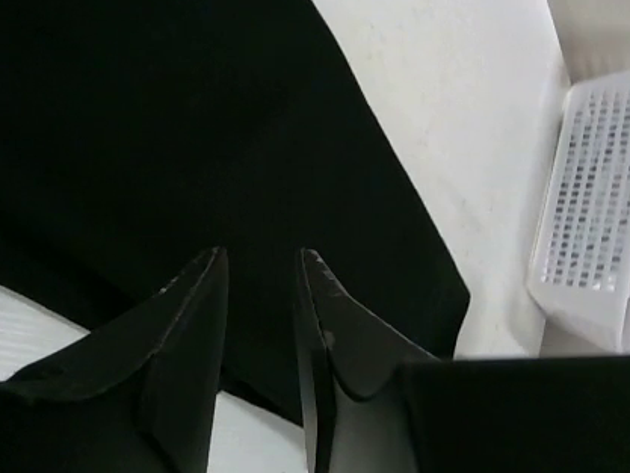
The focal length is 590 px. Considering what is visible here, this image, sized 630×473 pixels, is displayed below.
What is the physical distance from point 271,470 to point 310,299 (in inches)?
9.25

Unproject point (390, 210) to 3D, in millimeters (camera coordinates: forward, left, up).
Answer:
(373, -47, 17)

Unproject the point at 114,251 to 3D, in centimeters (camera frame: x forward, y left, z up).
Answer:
(20.5, 7.1, -0.5)

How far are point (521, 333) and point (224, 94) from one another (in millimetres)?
578

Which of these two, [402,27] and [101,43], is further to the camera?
[402,27]

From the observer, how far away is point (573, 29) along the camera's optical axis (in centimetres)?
69.7

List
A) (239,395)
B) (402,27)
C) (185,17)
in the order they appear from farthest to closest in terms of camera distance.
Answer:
(402,27) → (239,395) → (185,17)

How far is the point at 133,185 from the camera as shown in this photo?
8.13 inches

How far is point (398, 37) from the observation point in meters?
0.356

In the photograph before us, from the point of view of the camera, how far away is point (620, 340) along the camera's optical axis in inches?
25.72

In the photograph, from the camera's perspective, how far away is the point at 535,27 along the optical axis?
0.596m

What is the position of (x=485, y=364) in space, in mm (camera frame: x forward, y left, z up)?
(35, -10, -7)

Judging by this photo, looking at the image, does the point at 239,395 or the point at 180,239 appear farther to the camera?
the point at 239,395

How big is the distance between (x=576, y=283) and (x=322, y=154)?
461mm

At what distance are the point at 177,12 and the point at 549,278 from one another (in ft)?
1.894

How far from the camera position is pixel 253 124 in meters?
0.254

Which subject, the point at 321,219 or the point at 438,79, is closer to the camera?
the point at 321,219

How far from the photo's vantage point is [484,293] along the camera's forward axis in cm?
57.4

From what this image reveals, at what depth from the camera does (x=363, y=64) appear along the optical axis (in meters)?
0.328

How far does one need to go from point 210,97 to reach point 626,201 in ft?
1.815

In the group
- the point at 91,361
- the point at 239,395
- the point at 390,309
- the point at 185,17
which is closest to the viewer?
the point at 91,361

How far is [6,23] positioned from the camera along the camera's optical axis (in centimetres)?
15.9

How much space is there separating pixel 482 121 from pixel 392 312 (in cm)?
20.2
